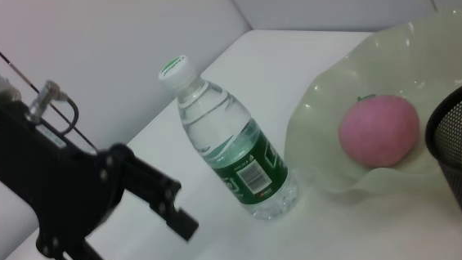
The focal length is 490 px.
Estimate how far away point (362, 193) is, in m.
0.441
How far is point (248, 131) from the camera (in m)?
0.441
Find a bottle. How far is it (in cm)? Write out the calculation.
Location: (234, 152)
Endpoints: (171, 61), (282, 213)
Apparent size = √((282 − 171)² + (213 − 61)²) = 188 px
Real size ≈ 17.9 cm
Distance = focal length × real size / apparent size = 490 × 17.9 / 188 = 46.7 cm
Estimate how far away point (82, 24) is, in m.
0.793
